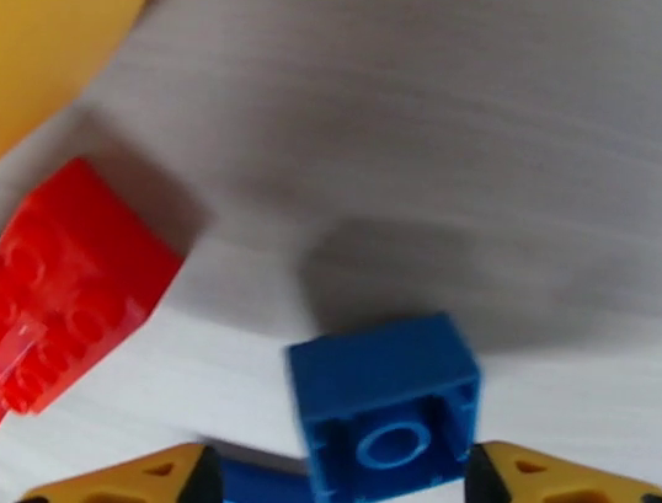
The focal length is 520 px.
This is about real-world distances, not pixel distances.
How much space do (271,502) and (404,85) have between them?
0.112 metres

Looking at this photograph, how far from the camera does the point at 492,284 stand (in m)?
0.096

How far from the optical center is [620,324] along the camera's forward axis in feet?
0.321

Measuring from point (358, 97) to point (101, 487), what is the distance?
0.251ft

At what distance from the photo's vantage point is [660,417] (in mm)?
113

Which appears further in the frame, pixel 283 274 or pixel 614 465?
pixel 614 465

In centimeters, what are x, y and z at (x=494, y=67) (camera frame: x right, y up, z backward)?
(2.5, 2.9, -7.5)

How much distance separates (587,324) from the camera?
0.099 m

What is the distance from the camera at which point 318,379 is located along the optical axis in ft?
0.299

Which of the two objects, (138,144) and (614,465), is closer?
(138,144)

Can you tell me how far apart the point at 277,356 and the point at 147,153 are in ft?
0.171

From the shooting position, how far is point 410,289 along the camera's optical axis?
99 mm

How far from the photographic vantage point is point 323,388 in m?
0.089

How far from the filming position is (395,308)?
102 millimetres

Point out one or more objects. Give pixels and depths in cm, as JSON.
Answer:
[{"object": "small blue lego", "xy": [388, 413], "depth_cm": 8.9}]

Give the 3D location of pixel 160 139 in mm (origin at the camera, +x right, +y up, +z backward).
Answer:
(-31, 20, -89)

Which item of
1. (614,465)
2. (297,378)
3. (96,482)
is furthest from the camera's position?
(614,465)

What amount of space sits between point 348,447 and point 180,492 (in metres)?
0.039
